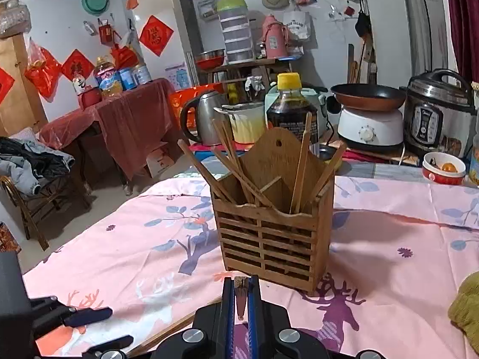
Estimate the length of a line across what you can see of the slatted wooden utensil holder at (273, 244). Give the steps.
True span: about 20.2 cm
Edge pixels: (264, 279), (279, 128)
Span in pixels = sqrt((279 - 264)^2 + (279 - 128)^2) = 152 px
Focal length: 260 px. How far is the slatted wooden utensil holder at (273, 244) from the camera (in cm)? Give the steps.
Depth = focal length * true span / span in pixels = 260 * 20.2 / 152 = 34.6 cm
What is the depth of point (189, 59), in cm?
206.9
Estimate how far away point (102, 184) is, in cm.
223.1
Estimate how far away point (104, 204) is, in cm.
187.9
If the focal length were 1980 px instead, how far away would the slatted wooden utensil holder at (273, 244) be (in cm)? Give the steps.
Depth = focal length * true span / span in pixels = 1980 * 20.2 / 152 = 263.1 cm
